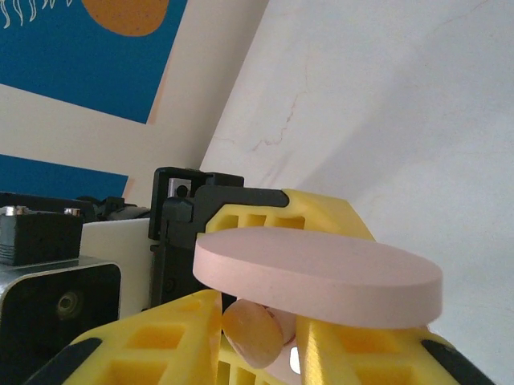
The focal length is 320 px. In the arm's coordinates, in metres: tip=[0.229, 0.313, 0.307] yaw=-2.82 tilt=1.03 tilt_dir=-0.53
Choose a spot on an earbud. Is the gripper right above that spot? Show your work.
Earbud: at (250, 330)
Spot straight below the gripper: (259, 305)
Error right in the picture ≈ -0.003 m
Error up in the picture ≈ -0.008 m
Picture right, in the arm's axes = (cos(yaw), sin(yaw)) = (cos(-2.82), sin(-2.82)) = (-0.949, -0.316)
Picture up, in the arm's axes = (-sin(yaw), cos(yaw)) = (0.316, -0.949)
Move = error right * picture right + error up * picture up = -0.003 * (-0.949, -0.316) + (-0.008) * (0.316, -0.949) = (0.000, 0.009) m
Goal = tip + move = (0.229, 0.313) + (0.000, 0.009) = (0.229, 0.322) m
Length of the move = sqrt(0.000^2 + 0.009^2) = 0.009 m
Lined up (within 0.02 m)? 0.009 < 0.02, so yes
